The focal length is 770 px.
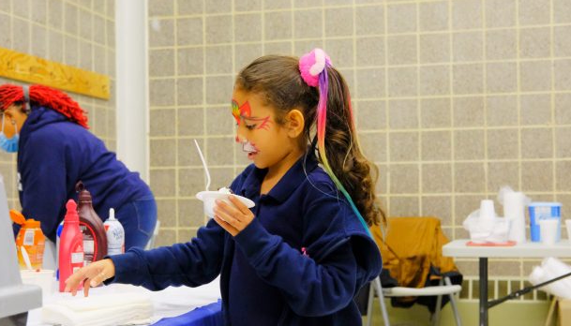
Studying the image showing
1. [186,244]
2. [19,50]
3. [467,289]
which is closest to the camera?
[186,244]

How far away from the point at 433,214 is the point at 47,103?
2.54 m

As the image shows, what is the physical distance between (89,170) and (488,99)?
2612 millimetres

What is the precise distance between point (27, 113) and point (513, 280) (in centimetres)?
295

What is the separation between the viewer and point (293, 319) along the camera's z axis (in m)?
1.40

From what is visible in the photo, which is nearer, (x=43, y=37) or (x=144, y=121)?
(x=43, y=37)

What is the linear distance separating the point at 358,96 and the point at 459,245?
1606 millimetres

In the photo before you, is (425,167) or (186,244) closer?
(186,244)

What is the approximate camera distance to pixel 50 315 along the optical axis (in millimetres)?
1409

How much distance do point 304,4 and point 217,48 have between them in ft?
2.01

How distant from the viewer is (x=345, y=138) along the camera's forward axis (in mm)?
1522

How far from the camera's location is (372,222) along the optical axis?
5.05 ft

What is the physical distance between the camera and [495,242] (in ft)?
11.0

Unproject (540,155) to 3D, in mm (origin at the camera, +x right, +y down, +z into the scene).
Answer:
(1482, -41, 4489)

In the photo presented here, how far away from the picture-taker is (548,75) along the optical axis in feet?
14.7

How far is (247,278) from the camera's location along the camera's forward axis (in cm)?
146

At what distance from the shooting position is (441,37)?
15.1 ft

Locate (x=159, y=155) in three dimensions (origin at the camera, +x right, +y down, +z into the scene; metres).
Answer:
(-0.81, -0.05, 4.97)

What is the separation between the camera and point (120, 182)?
289 centimetres

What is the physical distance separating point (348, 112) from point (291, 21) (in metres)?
3.36

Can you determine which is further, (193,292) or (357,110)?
(357,110)

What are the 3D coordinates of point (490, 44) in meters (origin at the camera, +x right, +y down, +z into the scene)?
(1.21, -0.70, 4.55)

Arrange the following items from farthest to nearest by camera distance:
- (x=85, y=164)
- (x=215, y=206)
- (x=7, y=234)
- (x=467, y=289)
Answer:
(x=467, y=289)
(x=85, y=164)
(x=215, y=206)
(x=7, y=234)
